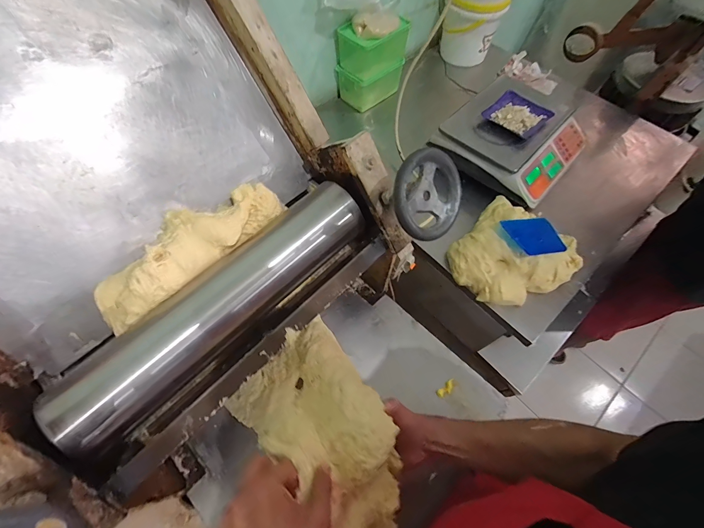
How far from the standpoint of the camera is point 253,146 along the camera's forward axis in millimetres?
559

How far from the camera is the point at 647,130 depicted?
3.268 ft

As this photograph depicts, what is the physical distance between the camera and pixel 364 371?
0.761 m

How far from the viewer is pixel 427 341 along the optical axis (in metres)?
0.748

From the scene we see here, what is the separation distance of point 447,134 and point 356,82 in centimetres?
33.1

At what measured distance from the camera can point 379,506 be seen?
42.1 cm

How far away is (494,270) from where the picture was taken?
0.688 metres

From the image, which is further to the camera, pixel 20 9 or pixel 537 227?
pixel 537 227

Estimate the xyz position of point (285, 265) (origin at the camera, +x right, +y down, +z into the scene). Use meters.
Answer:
(-0.100, 0.003, 0.479)

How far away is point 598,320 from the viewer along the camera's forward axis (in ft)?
3.605

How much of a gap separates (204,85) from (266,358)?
43.9 centimetres

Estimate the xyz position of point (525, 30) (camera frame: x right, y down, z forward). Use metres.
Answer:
(0.895, -1.206, 1.640)

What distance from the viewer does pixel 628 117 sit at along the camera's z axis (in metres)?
1.020

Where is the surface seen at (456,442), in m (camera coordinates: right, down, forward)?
(0.154, 0.262, 0.467)

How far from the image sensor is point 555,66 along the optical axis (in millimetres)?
1682

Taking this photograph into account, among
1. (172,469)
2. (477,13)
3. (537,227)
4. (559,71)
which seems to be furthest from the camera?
(559,71)

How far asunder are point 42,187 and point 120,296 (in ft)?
0.568

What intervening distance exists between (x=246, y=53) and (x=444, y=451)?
686 millimetres

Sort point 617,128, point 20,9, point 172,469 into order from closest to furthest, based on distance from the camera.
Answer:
1. point 20,9
2. point 172,469
3. point 617,128

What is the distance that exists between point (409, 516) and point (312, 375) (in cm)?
36.5

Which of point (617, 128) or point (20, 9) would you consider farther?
point (617, 128)

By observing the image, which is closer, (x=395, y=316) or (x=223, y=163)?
(x=223, y=163)

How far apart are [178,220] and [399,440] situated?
0.475 metres
